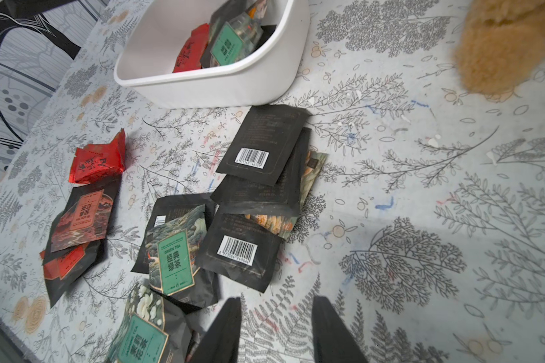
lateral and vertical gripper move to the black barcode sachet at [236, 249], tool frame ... Left: 36 millimeters, down: 46 millimeters
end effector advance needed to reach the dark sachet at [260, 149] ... 142 millimeters
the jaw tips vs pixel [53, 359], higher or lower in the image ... Higher
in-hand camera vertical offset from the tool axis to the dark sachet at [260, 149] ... Up: 19 millimeters
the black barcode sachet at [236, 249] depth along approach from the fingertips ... 85 millimeters
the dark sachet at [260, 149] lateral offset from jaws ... Left: 17 millimeters
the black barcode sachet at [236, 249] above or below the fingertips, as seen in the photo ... Above
